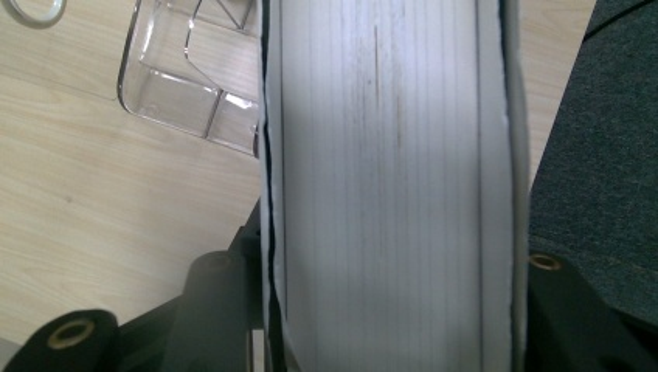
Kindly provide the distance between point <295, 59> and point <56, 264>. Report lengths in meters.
0.375 meters
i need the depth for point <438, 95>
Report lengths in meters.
0.061 meters
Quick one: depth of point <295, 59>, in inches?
2.5 inches
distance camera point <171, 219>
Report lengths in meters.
0.310 meters
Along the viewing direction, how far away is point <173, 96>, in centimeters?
30.5 centimeters
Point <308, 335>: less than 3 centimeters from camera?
no
